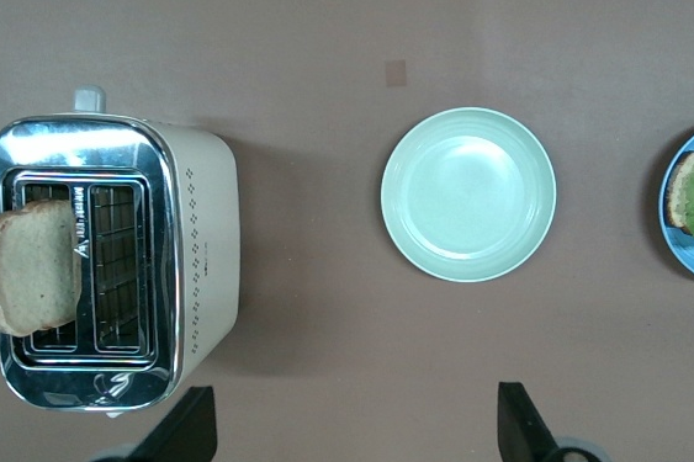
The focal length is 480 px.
Which way is the toaster near (205, 247), left or right of the gripper jaws?
Answer:
left
How much farther forward along the tool axis is the toaster near (205, 247) than the fingertips?
Answer:
roughly 278mm
